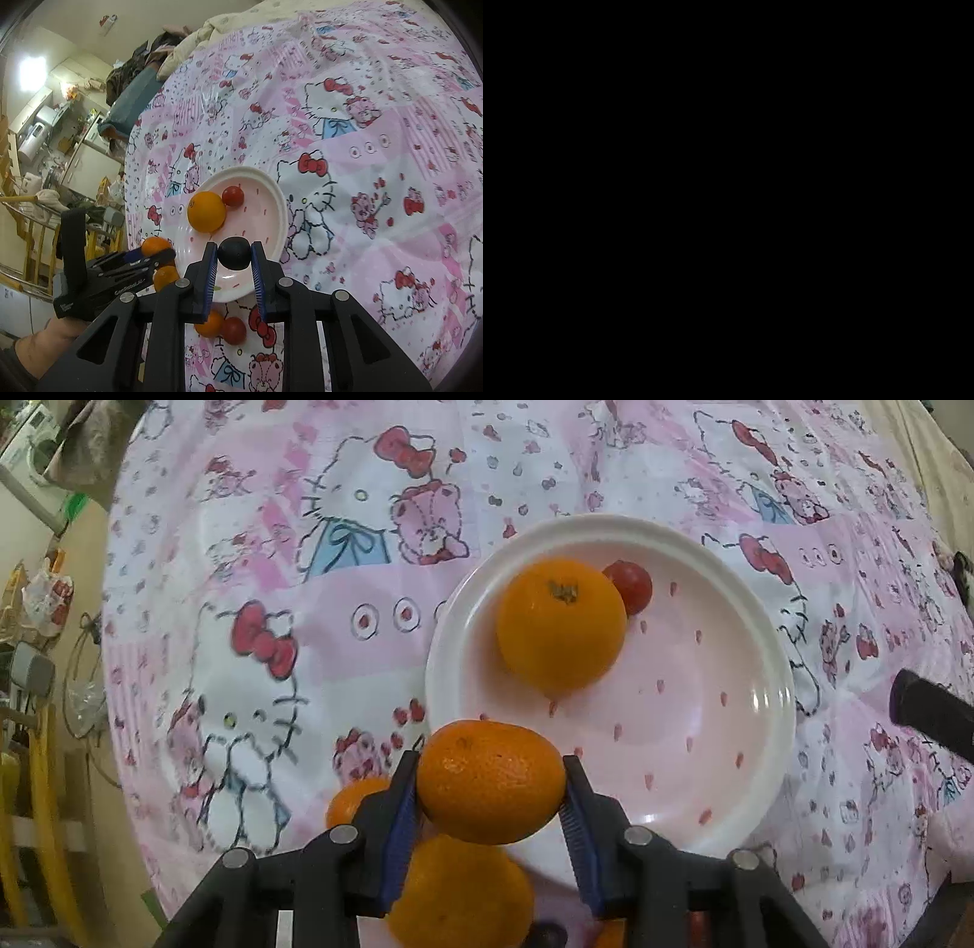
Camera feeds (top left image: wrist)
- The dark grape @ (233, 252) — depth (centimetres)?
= 11.4
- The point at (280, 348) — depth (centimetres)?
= 15.8
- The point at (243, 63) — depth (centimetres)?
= 42.8
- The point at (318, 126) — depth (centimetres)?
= 23.5
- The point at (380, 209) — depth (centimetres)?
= 16.0
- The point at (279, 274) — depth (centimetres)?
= 8.9
